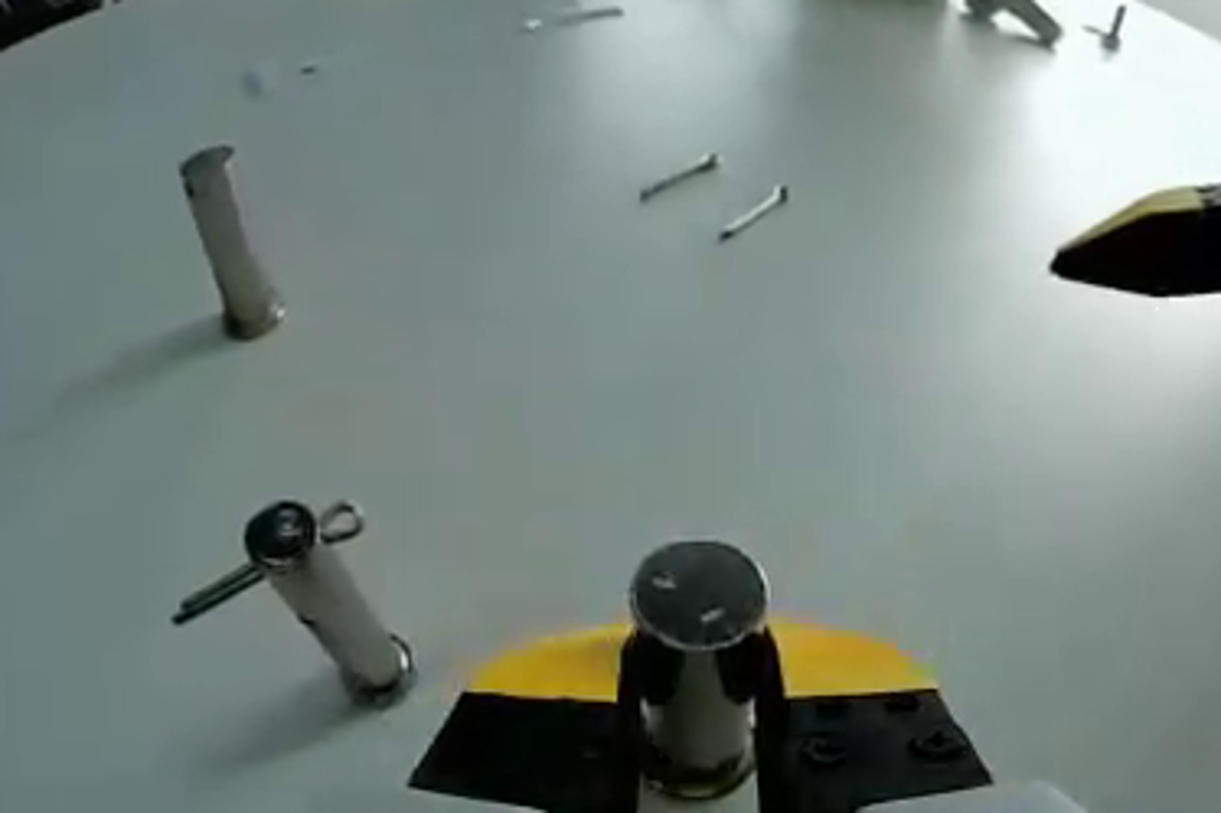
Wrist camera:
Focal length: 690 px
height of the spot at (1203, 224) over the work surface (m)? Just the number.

0.097

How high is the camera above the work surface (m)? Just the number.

0.156

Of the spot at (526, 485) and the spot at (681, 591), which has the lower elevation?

spot at (526, 485)

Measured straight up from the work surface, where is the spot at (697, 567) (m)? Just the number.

0.064

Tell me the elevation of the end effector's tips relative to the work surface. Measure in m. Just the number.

0.037

